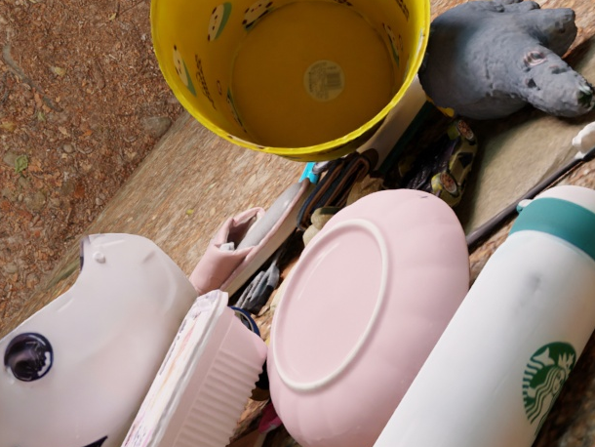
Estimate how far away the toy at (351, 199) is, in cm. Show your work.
Endpoints: (379, 178), (264, 310)
Physical span ≈ 15.3 cm
Apparent span = √((379 - 264)² + (310 - 178)²) = 175 px
Focal length ≈ 900 px
Distance from the camera = focal length × physical span / apparent span = 900 × 15.3 / 175 = 78.7 cm
